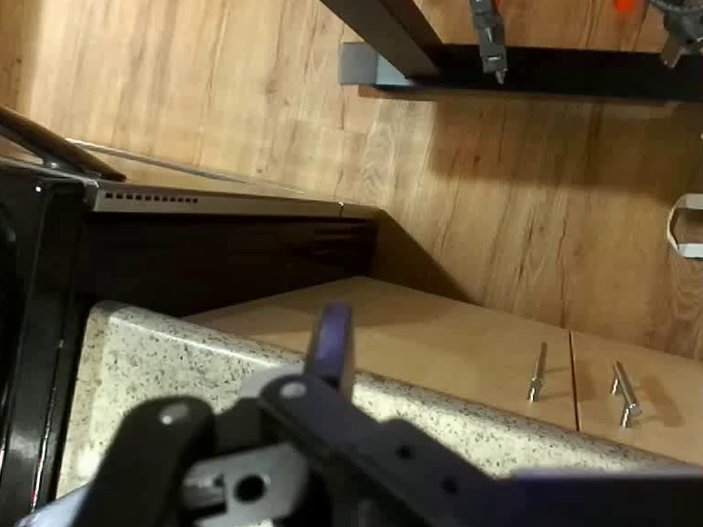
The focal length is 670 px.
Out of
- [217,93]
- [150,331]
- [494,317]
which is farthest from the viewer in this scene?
[217,93]

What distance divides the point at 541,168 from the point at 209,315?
0.848 m

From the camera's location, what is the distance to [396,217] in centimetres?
145.2

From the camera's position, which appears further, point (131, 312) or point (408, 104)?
point (408, 104)

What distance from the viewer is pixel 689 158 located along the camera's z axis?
124.9 centimetres

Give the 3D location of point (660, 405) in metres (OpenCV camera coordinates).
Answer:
(0.346, 0.160, 0.718)

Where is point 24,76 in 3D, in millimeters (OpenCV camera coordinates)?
(-824, -475, 1780)

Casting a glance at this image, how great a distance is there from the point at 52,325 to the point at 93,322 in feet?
0.098

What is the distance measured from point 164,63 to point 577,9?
3.151 ft

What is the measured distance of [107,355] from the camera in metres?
0.570

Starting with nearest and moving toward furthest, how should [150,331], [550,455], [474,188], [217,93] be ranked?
1. [550,455]
2. [150,331]
3. [474,188]
4. [217,93]

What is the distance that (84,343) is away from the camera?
1.889 feet

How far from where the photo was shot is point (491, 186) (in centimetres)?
138.4

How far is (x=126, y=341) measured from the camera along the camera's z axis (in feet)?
1.850

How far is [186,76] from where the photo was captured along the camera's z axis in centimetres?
162.3

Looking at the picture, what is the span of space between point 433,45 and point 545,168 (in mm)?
358

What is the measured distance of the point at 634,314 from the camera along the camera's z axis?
4.268 feet

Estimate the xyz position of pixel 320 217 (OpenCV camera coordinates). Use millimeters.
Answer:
(-48, -74, 1087)

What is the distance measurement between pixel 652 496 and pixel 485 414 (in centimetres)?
40.6

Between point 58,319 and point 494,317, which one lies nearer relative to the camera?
point 58,319

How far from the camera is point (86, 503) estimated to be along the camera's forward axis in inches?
3.63

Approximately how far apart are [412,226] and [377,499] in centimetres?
136.4

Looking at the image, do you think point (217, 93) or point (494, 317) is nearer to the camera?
point (494, 317)
